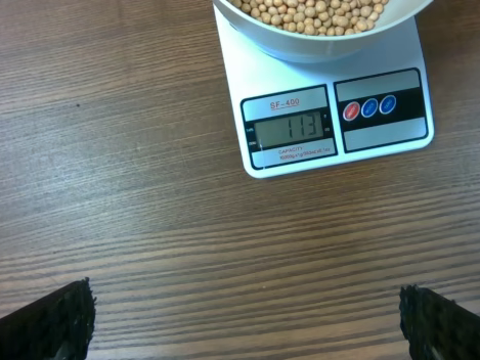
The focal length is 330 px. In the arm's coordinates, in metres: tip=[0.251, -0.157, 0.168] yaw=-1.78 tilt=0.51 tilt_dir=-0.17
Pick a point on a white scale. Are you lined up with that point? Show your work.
White scale: at (340, 111)
Going straight down, the gripper lands at: (258, 238)
Error right in the image ≈ 0.062 m
Error up in the image ≈ 0.100 m
Image right, in the arm's axes = (cos(yaw), sin(yaw)) = (cos(-1.78), sin(-1.78)) = (-0.208, -0.978)
Image up, in the arm's axes = (-sin(yaw), cos(yaw)) = (0.978, -0.208)
Move = error right × image right + error up × image up = 0.062 × (-0.208, -0.978) + 0.100 × (0.978, -0.208) = (0.085, -0.081) m
Target = tip + move = (0.251, -0.157) + (0.085, -0.081) = (0.336, -0.238) m
Distance to move = √(0.085² + (-0.081)²) = 0.117 m
Lined up (within 0.02 m)? 0.117 ≥ 0.02, so no
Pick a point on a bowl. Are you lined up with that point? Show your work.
Bowl: at (297, 47)
Going straight down, the gripper lands at: (258, 238)
Error right in the image ≈ 0.022 m
Error up in the image ≈ 0.118 m
Image right, in the arm's axes = (cos(yaw), sin(yaw)) = (cos(-1.78), sin(-1.78)) = (-0.208, -0.978)
Image up, in the arm's axes = (-sin(yaw), cos(yaw)) = (0.978, -0.208)
Move = error right × image right + error up × image up = 0.022 × (-0.208, -0.978) + 0.118 × (0.978, -0.208) = (0.111, -0.046) m
Target = tip + move = (0.251, -0.157) + (0.111, -0.046) = (0.362, -0.203) m
Distance to move = √(0.111² + (-0.046)²) = 0.120 m
Lined up (within 0.02 m)? 0.120 ≥ 0.02, so no
